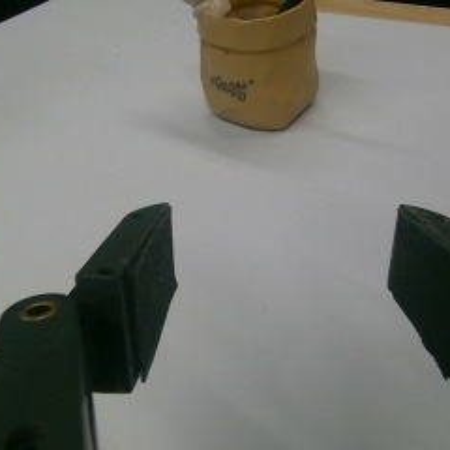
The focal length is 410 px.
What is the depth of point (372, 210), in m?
0.225
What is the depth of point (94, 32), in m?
0.473
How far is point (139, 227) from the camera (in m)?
0.089
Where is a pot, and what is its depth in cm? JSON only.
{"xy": [259, 64], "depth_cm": 25.1}
